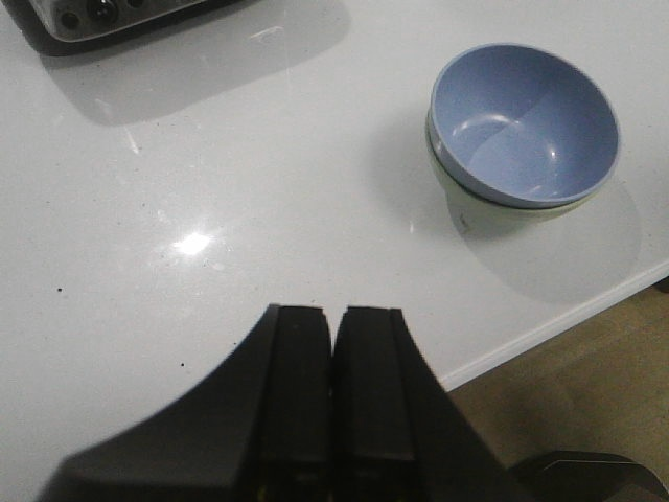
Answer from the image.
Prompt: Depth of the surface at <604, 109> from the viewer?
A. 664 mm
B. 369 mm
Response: B

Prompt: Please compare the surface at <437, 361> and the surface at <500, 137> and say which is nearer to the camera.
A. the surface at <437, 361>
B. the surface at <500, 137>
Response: A

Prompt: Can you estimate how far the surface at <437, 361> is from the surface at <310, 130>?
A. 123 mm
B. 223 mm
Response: B

